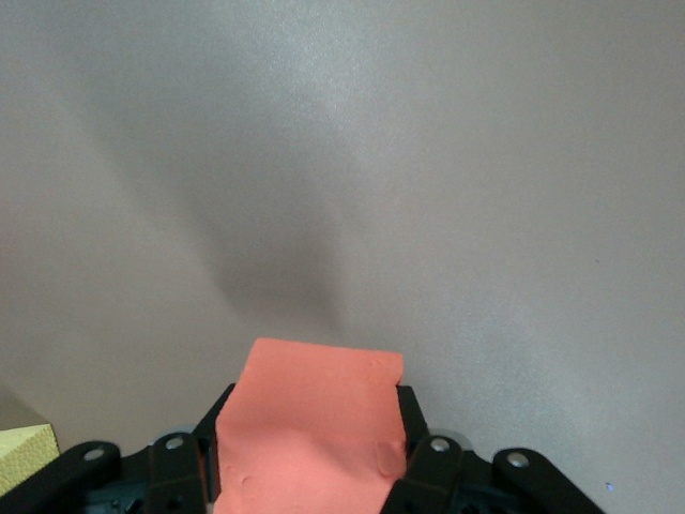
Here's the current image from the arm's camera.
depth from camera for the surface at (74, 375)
The surface at (74, 375) sits about 29.0 cm away.
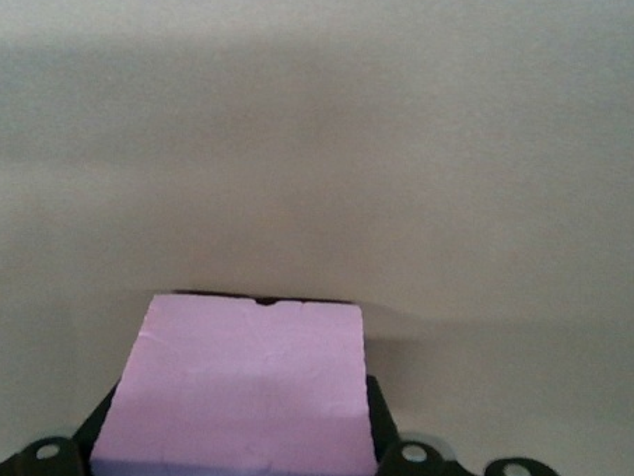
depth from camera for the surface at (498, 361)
The surface at (498, 361) sits about 16.9 cm away.
